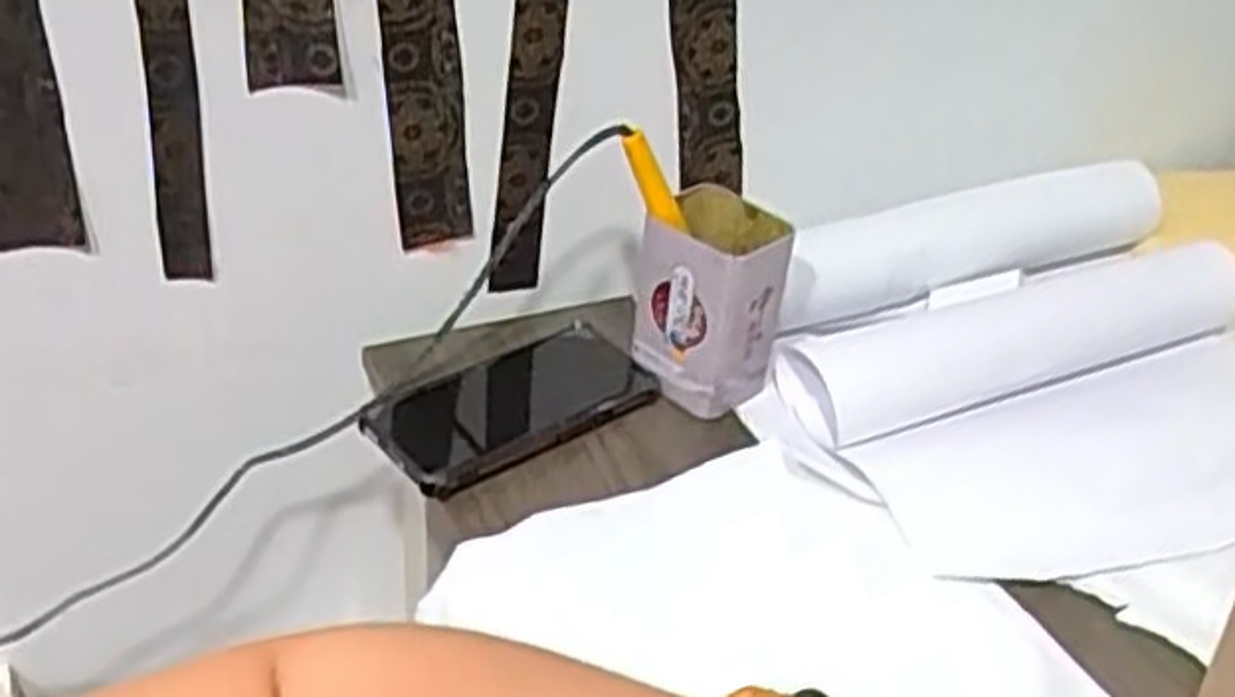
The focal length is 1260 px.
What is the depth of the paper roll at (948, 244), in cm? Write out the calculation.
Endpoints: (786, 283), (1159, 191)
Real size ≈ 26.3 cm
Size in the image = √((1159 - 786)² + (283 - 191)²) = 384 px
Distance = focal length · real size / size in the image = 1260 · 26.3 / 384 = 86.3 cm
